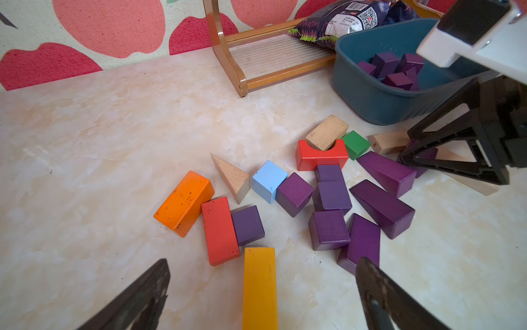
Input: how far the teal storage bin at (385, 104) from gripper fingers
[A] 26.2 centimeters [B] 6.8 centimeters [C] 13.3 centimeters [D] 51.4 centimeters
Output: [A]
Input: How would the gripper need to translate, in its own coordinates, for its tips to touch the yellow block at (260, 305)?
[A] 0.1 centimeters right, 8.2 centimeters down, 2.4 centimeters forward [B] 0.1 centimeters right, 8.2 centimeters up, 2.4 centimeters forward
Output: [A]
Input: Depth to the purple brick at (392, 214), please.
[A] 9.1 centimeters [B] 4.3 centimeters [C] 19.2 centimeters [D] 40.5 centimeters
Output: [C]
Input: Which side of the fingers is the purple brick at (392, 214) on, and how far over?
[A] 13.8 centimeters right [B] 13.8 centimeters left
Output: [A]
